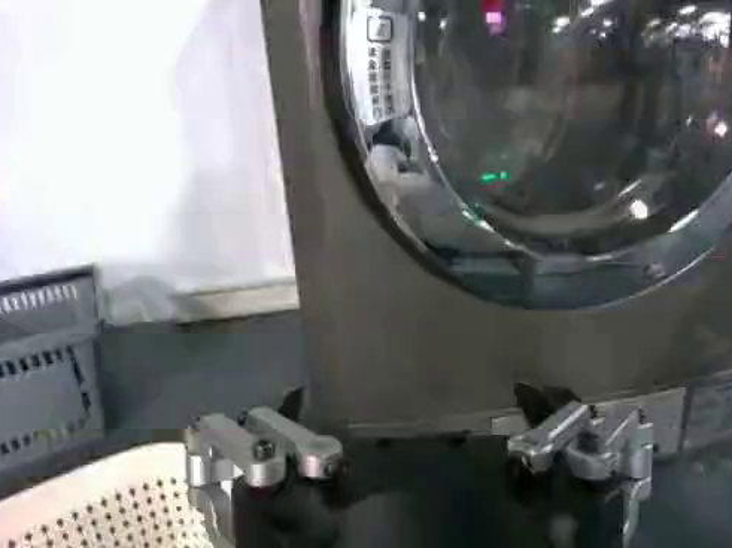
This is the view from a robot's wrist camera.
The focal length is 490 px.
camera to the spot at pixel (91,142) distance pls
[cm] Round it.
129 centimeters
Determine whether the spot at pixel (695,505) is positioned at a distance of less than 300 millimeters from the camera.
No
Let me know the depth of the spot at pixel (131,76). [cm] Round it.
125 centimeters
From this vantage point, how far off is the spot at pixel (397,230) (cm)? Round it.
55 centimeters
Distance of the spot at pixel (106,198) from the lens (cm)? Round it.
133 centimeters
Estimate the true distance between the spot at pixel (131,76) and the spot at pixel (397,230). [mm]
1028 millimeters
